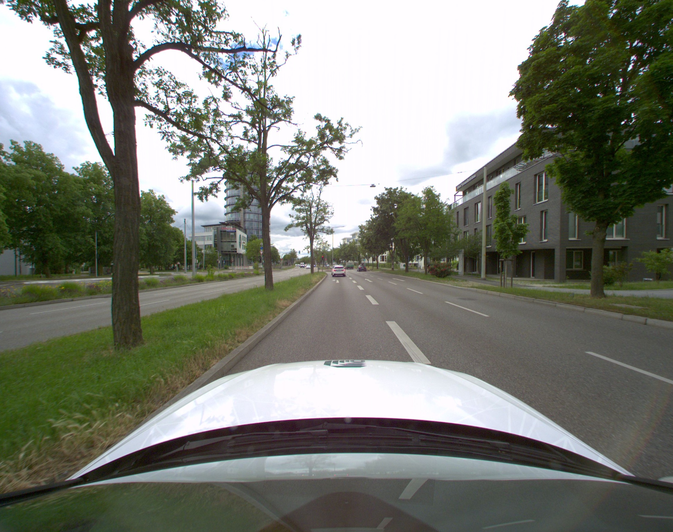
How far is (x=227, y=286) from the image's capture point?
71.0 feet

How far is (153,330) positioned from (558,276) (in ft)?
86.3

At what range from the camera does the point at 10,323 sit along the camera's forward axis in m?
7.87

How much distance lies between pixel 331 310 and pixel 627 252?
25663mm

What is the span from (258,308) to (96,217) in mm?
40011

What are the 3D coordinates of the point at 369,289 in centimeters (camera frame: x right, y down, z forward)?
(180, 156, 1577)

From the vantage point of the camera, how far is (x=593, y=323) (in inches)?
250

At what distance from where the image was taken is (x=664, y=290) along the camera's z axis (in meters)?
11.6

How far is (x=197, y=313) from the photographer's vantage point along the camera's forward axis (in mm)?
6903

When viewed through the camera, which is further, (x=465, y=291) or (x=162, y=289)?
(x=162, y=289)

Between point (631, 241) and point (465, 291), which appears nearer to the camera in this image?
point (465, 291)

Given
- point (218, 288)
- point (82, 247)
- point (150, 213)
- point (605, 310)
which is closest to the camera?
point (605, 310)

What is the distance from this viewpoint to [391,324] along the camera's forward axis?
21.1 ft

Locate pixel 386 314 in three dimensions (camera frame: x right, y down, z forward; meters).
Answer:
(1.37, 1.52, 7.66)

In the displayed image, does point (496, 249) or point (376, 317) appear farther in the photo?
point (496, 249)

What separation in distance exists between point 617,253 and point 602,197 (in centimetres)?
2169

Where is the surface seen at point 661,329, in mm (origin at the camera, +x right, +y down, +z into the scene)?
(7096, 1413, 5583)

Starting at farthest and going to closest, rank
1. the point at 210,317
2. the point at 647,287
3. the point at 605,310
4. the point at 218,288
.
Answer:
the point at 218,288 → the point at 647,287 → the point at 605,310 → the point at 210,317

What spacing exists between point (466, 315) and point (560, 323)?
2.09m

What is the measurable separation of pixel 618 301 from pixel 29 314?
20569 millimetres

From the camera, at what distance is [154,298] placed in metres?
14.0

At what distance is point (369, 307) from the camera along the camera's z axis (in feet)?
29.6

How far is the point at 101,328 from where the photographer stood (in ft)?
18.9
